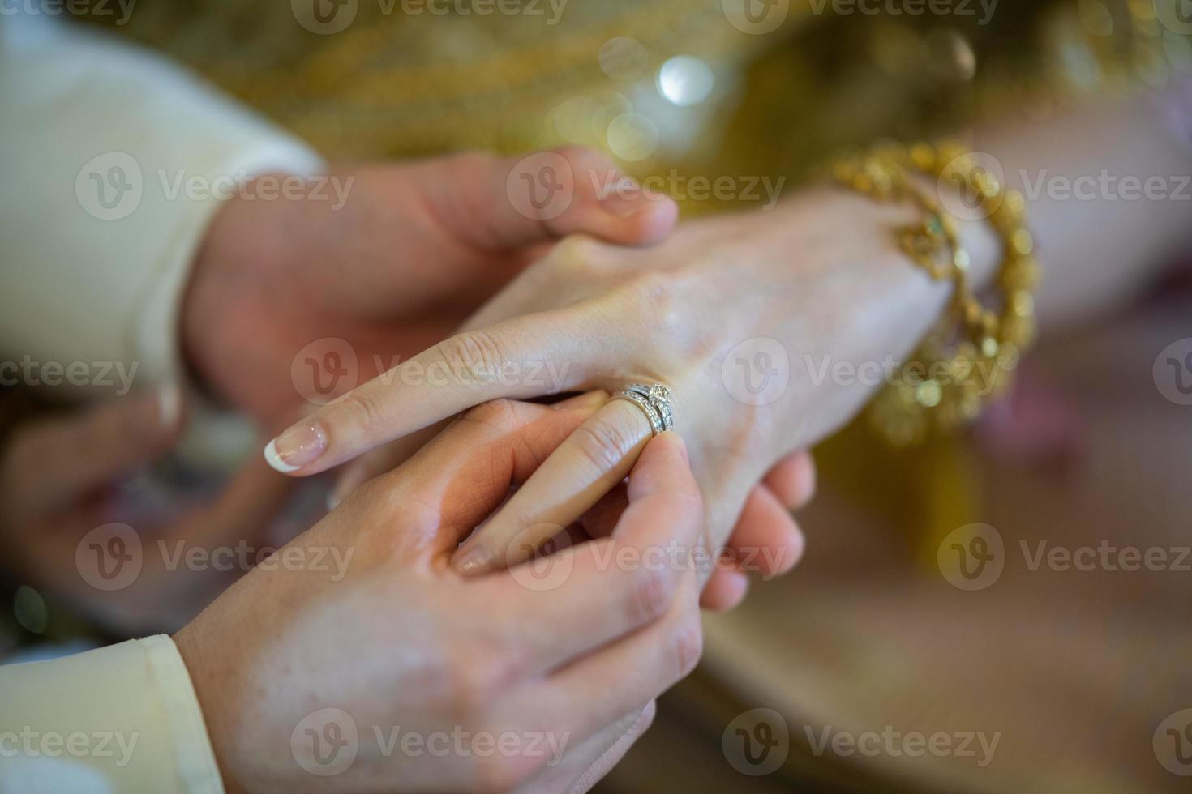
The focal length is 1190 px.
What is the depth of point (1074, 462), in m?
0.331
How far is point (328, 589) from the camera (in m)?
0.206
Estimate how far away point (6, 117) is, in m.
0.327
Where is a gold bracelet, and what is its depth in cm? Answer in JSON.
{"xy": [966, 324], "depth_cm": 30.0}
